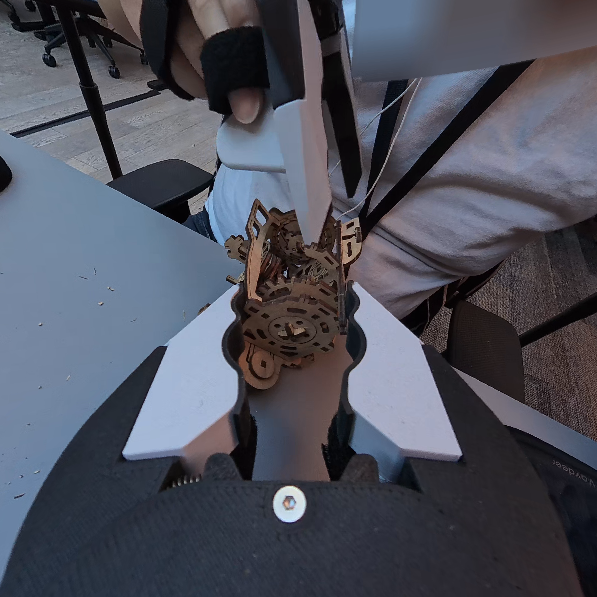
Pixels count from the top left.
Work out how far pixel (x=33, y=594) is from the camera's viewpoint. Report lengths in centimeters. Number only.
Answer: 4.1
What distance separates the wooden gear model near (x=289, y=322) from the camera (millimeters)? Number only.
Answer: 130
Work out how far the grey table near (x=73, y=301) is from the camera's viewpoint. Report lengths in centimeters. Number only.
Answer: 17.9
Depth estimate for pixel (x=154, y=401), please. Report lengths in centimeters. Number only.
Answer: 7.2
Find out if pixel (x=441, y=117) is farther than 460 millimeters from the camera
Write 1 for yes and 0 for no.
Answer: 0
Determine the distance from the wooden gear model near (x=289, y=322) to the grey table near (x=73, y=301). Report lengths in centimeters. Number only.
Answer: 14.9
